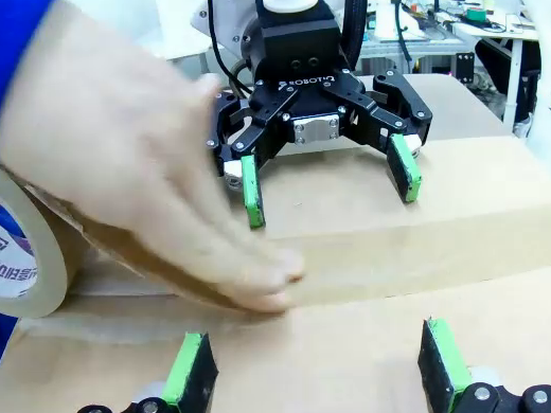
<question>Could you estimate how far the point at x=124, y=341 is from the camera? A rough figure will do.</question>
<answer>6 in</answer>
<question>Could you estimate how far the point at x=141, y=353 is from the camera? A rough figure will do.</question>
<answer>6 in</answer>
<question>Could you estimate how far the point at x=508, y=71 is from the camera? A rough figure will do.</question>
<answer>67 in</answer>
<question>Could you estimate how far the point at x=535, y=306 is from the camera? A rough figure will do.</question>
<answer>6 in</answer>
<question>Could you estimate how far the point at x=477, y=253 is from the camera? A rough figure will do.</question>
<answer>7 in</answer>
<question>Could you estimate how far the point at x=287, y=380 is from the camera? A rough figure will do.</question>
<answer>5 in</answer>
